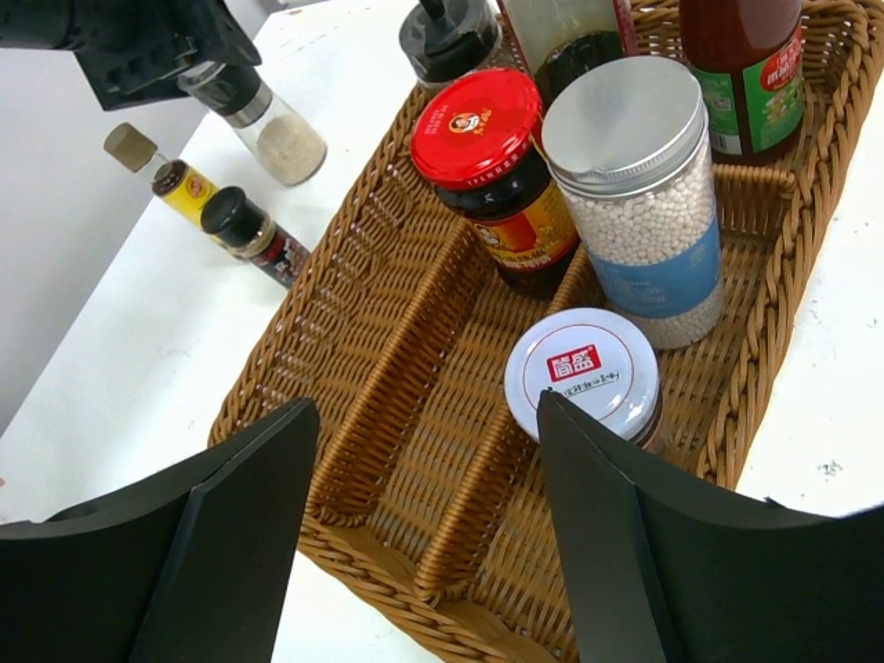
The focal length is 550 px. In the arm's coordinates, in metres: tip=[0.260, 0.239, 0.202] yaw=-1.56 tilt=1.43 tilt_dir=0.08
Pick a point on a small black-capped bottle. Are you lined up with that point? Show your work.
Small black-capped bottle: pixel (231, 220)
Going straight down, the gripper lands at: (583, 525)
Error right in the picture ≈ -0.198 m
Error up in the picture ≈ 0.210 m
Picture right, in the arm's axes = (cos(yaw), sin(yaw)) = (cos(-1.56), sin(-1.56)) = (0.011, -1.000)
Picture up, in the arm's axes = (-sin(yaw), cos(yaw)) = (1.000, 0.011)
Move = error right × picture right + error up × picture up = -0.198 × (0.011, -1.000) + 0.210 × (1.000, 0.011) = (0.208, 0.200) m
Goal = tip + move = (0.260, 0.239) + (0.208, 0.200) = (0.468, 0.439) m
Distance to move = √(0.208² + 0.200²) = 0.289 m
Lined up (within 0.02 m)? 0.289 ≥ 0.02, so no
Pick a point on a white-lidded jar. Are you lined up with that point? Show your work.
White-lidded jar: pixel (587, 355)
Going straight down, the gripper lands at: (583, 525)
Error right in the picture ≈ 0.031 m
Error up in the picture ≈ 0.046 m
Picture right, in the arm's axes = (cos(yaw), sin(yaw)) = (cos(-1.56), sin(-1.56)) = (0.011, -1.000)
Picture up, in the arm's axes = (-sin(yaw), cos(yaw)) = (1.000, 0.011)
Move = error right × picture right + error up × picture up = 0.031 × (0.011, -1.000) + 0.046 × (1.000, 0.011) = (0.046, -0.030) m
Goal = tip + move = (0.260, 0.239) + (0.046, -0.030) = (0.306, 0.209) m
Distance to move = √(0.046² + (-0.030)²) = 0.055 m
Lined up (within 0.02 m)? 0.055 ≥ 0.02, so no
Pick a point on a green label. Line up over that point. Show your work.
Green label: pixel (716, 86)
Going straight down, the gripper lands at: (583, 525)
Error right in the picture ≈ 0.116 m
Error up in the picture ≈ 0.192 m
Picture right, in the arm's axes = (cos(yaw), sin(yaw)) = (cos(-1.56), sin(-1.56)) = (0.011, -1.000)
Picture up, in the arm's axes = (-sin(yaw), cos(yaw)) = (1.000, 0.011)
Move = error right × picture right + error up × picture up = 0.116 × (0.011, -1.000) + 0.192 × (1.000, 0.011) = (0.193, -0.114) m
Goal = tip + move = (0.260, 0.239) + (0.193, -0.114) = (0.453, 0.125) m
Distance to move = √(0.193² + (-0.114)²) = 0.224 m
Already lined up (within 0.02 m)? 0.224 ≥ 0.02, so no
